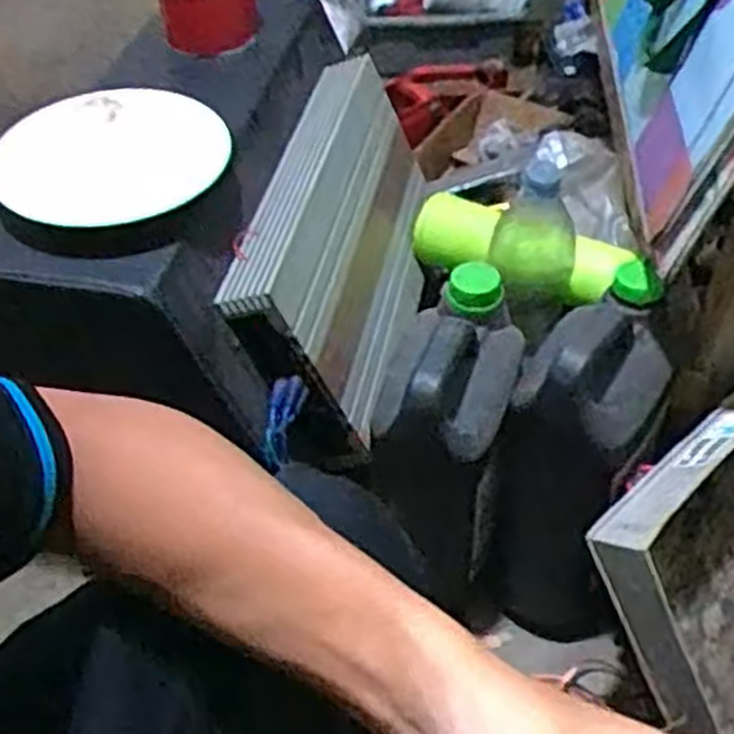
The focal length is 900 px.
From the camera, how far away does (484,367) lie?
0.816 meters

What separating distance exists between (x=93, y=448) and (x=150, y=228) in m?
0.354

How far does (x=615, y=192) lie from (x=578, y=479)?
417 mm

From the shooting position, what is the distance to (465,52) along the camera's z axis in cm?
161.6

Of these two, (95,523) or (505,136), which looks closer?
(95,523)

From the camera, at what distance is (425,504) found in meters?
0.808

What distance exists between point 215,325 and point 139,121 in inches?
8.32

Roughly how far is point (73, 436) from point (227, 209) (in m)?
0.412

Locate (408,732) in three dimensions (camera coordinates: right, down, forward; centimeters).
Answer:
(1.4, 12.0, 29.8)

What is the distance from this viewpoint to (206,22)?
986 millimetres

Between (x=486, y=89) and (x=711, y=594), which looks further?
(x=486, y=89)

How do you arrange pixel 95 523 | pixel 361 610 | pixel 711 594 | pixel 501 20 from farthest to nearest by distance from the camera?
1. pixel 501 20
2. pixel 711 594
3. pixel 95 523
4. pixel 361 610

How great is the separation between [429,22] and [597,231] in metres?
0.782

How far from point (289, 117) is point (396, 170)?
212 millimetres

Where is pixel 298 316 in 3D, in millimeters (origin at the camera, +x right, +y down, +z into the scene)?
(-65, -48, 853)

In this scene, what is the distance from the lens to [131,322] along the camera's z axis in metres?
0.750

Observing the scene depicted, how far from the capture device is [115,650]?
0.424 metres

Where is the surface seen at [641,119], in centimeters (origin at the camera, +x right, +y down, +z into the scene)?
(24.9, -22.4, 81.6)

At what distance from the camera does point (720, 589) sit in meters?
0.808

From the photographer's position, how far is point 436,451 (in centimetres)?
78.3

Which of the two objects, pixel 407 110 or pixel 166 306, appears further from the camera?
pixel 407 110

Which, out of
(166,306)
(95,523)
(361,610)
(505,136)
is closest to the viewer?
(361,610)

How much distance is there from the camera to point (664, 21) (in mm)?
757
